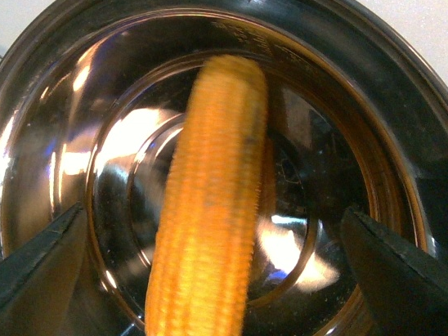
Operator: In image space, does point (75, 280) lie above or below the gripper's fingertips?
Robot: Below.
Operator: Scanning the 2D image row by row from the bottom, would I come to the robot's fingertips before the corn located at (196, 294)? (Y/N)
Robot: N.
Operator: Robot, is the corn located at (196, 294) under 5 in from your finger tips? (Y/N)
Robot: Y.
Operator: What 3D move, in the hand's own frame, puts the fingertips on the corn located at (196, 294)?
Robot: Left 0.1 in, down 2.7 in, forward 0.8 in.
